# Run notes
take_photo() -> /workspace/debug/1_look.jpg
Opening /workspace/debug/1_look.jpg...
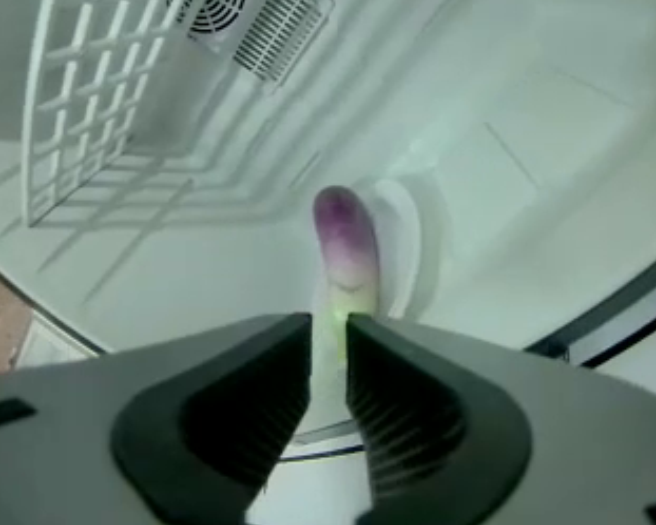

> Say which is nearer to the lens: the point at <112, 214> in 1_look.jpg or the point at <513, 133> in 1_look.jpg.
the point at <513, 133> in 1_look.jpg
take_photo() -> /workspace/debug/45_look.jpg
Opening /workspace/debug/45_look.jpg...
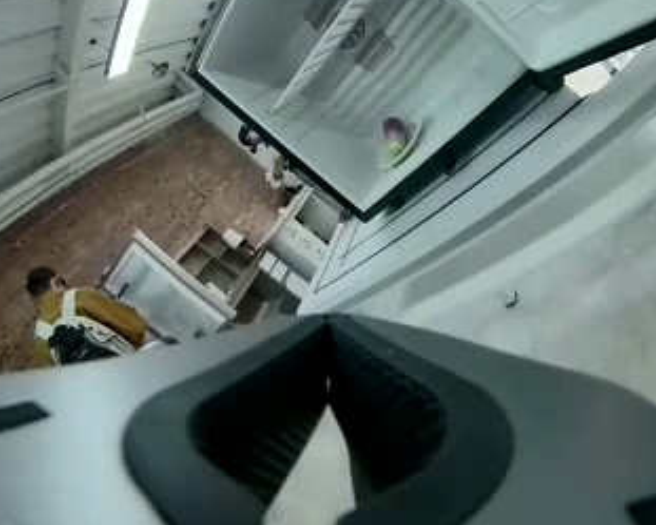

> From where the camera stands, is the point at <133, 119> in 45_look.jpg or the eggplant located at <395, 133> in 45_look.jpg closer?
the eggplant located at <395, 133> in 45_look.jpg
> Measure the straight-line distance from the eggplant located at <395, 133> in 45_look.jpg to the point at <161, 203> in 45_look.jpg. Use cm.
about 314 centimetres
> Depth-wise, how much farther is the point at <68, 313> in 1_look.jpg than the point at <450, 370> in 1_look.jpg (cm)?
about 12 centimetres
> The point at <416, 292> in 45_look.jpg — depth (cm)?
about 76 centimetres
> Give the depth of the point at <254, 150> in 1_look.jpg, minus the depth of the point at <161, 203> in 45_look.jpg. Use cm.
-277 centimetres
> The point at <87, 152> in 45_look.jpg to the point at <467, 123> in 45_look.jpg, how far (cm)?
about 336 centimetres
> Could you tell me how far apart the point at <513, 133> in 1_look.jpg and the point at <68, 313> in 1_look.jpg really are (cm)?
about 34 centimetres
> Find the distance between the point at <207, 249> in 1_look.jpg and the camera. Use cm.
about 29 centimetres
